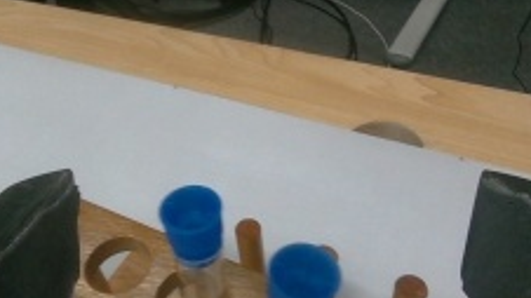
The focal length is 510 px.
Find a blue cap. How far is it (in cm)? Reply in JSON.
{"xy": [306, 275], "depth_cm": 11.5}
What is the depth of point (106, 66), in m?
0.45
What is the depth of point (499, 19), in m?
1.46
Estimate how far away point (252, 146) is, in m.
0.33
